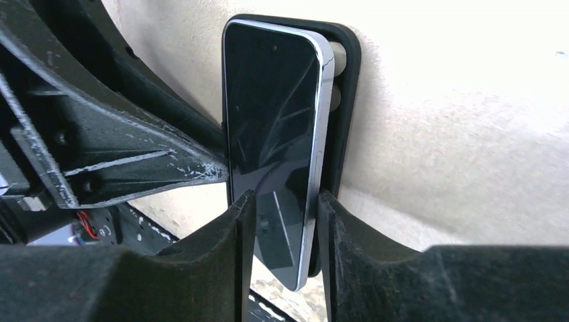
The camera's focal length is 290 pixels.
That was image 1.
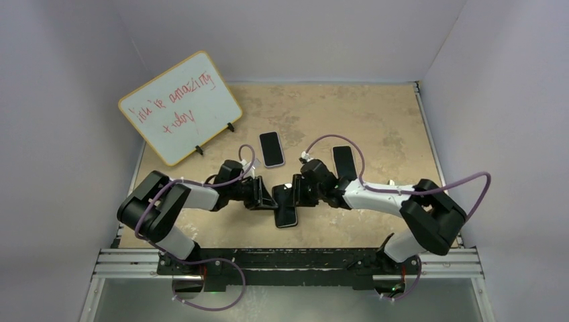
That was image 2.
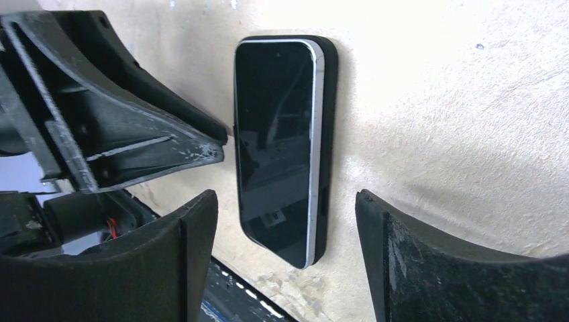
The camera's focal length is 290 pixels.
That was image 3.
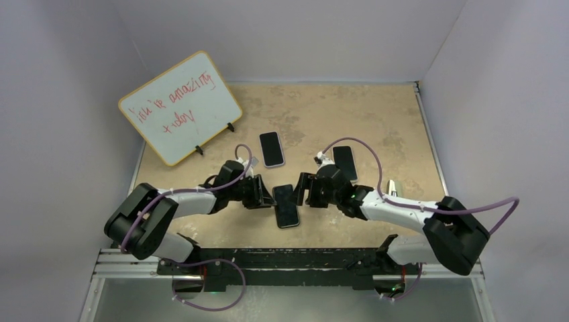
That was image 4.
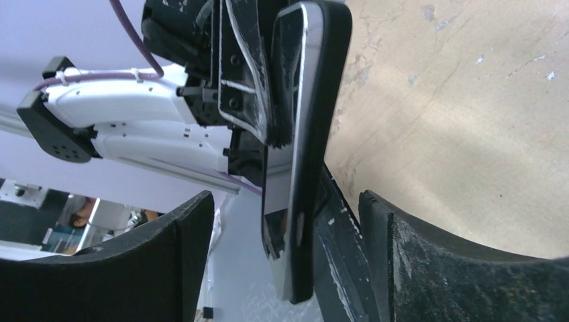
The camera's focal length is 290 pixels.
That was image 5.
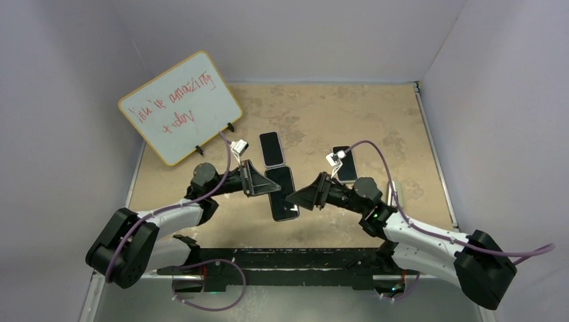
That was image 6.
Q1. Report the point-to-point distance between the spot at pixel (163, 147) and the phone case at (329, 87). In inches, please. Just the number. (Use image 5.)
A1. 14.9

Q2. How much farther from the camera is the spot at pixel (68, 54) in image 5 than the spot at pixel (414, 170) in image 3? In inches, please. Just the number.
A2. 17.3

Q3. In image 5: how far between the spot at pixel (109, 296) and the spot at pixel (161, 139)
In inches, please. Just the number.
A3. 15.7

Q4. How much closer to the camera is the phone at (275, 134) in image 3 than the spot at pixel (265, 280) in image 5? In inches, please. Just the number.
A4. 14.0

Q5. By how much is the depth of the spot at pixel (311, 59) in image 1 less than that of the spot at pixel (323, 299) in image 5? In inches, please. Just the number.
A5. 10.5

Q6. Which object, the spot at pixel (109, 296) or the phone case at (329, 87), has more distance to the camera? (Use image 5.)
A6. phone case at (329, 87)

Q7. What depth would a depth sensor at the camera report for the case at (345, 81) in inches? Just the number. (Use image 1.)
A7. 5.1

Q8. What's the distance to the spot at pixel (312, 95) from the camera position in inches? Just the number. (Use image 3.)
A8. 6.3

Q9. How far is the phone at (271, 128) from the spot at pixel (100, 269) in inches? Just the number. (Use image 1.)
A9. 4.5

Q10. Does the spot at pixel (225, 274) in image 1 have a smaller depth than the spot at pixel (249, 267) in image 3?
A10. yes

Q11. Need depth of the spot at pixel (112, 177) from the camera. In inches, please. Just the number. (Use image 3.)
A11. 7.3

